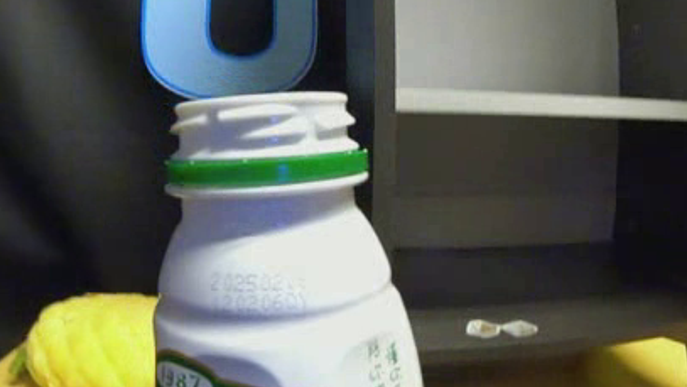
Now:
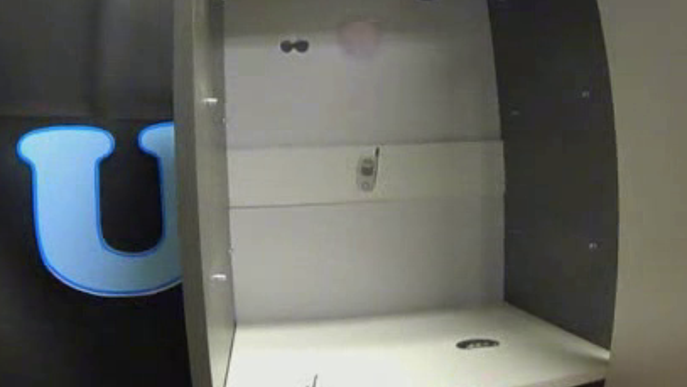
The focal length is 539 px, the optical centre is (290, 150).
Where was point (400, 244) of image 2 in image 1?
[523, 36]
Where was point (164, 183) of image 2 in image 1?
out of view
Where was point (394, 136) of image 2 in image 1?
out of view
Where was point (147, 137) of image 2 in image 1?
out of view
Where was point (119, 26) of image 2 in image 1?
out of view
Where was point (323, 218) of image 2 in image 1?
[451, 4]
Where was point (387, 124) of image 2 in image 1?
out of view
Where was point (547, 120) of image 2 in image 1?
out of view
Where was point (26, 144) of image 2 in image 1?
out of view
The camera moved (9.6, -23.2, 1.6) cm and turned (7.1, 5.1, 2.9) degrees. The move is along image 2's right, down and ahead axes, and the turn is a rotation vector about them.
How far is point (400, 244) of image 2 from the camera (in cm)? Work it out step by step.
Match in image 1: (523, 36)
Lens distortion: too large to triangulate
Depth by eye: about 65.8 cm
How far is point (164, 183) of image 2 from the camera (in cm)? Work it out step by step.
Match in image 1: out of view, so can't triangulate
Depth by eye: about 80.9 cm
